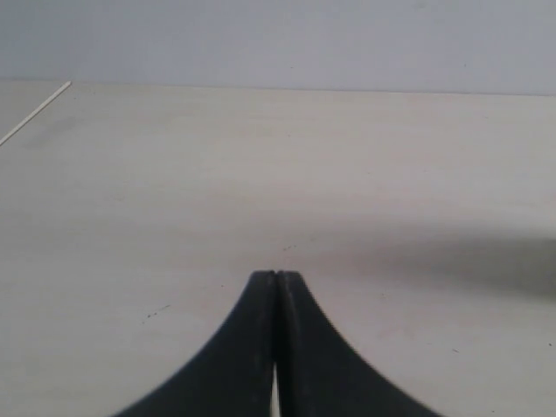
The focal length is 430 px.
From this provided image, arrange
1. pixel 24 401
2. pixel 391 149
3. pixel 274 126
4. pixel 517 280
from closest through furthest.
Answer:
pixel 24 401
pixel 517 280
pixel 391 149
pixel 274 126

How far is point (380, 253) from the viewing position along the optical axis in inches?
14.82

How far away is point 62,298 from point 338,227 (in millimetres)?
238

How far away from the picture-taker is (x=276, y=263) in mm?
367

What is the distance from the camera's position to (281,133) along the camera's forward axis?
1.801 ft

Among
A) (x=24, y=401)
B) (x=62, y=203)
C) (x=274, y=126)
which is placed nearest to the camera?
(x=24, y=401)

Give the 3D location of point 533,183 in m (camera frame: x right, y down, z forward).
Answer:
(0.271, -0.027, 0.461)

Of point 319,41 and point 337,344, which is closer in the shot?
point 337,344

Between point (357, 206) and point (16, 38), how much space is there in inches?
23.09

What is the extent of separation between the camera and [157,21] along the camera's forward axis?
2.021ft

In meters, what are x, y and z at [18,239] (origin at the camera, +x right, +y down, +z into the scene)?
(-0.234, 0.027, 0.392)

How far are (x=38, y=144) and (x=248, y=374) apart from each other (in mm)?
548

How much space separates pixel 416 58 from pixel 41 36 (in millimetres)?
561

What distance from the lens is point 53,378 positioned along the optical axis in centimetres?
28.7

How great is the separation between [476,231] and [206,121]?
0.357 metres

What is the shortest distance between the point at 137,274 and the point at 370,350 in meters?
0.192

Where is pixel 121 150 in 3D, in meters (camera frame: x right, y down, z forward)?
(-0.188, -0.069, 0.514)

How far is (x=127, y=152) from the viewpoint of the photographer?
512mm

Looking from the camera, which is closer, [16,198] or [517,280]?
[517,280]

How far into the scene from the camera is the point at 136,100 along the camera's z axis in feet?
2.055

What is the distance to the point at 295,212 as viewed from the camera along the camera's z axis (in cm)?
42.1

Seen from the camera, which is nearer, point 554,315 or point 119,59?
point 554,315

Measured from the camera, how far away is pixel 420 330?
1.033 ft
